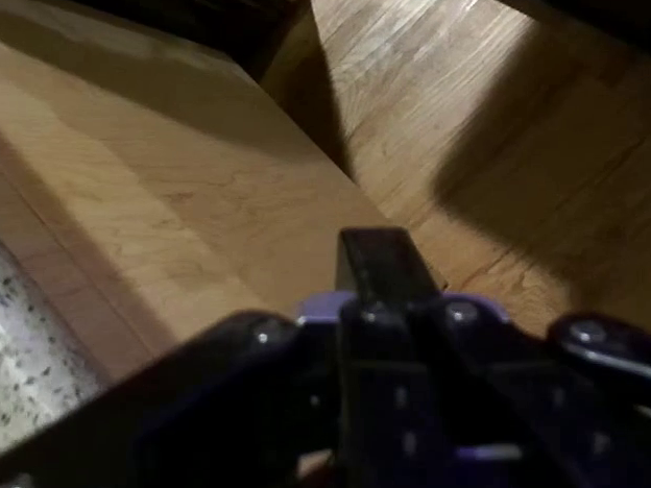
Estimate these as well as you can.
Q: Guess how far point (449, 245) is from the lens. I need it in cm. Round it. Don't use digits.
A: One hundred two centimetres.
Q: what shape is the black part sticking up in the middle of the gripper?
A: it's a blocky, roughly rectangular shape.
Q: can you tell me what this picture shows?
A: a dark gripper with bits of purple is in front of a light wood panel, with wood flooring and a speckled edge also in view.
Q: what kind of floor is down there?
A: it's a brown wood floor with visible grain.
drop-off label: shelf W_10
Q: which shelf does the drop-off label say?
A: shelf W_10
